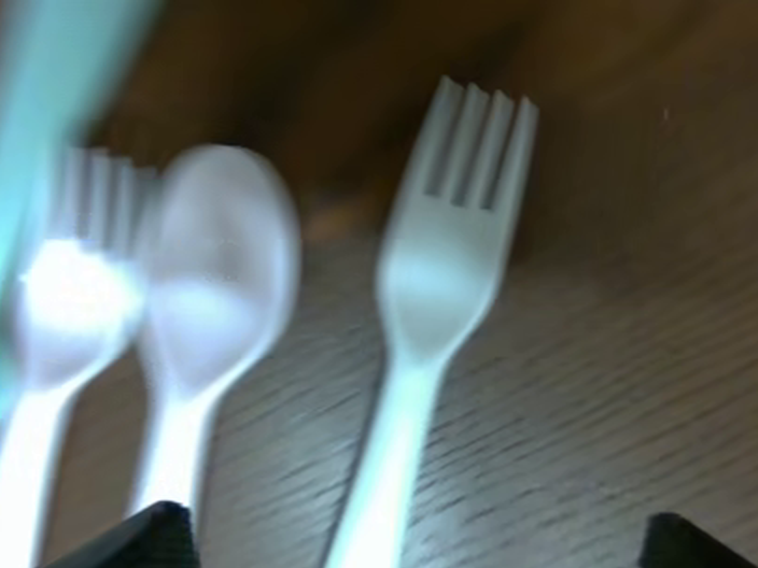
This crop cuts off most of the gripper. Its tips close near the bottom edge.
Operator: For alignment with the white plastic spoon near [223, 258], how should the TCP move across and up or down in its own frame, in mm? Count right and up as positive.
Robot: -44, 29
